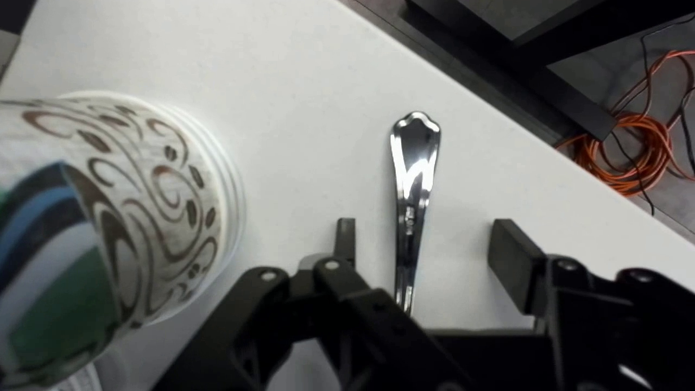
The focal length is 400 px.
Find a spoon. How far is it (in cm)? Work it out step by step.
Pixel: (412, 206)
Endpoints: (394, 290), (418, 112)
Size in the image = sqrt((418 - 394)^2 + (290 - 112)^2) = 180 px
Real size ≈ 7.6 cm
Depth = focal length * real size / size in the image = 400 * 7.6 / 180 = 16.9 cm
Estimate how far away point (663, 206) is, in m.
1.032
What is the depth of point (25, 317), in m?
0.070
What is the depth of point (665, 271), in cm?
17.7
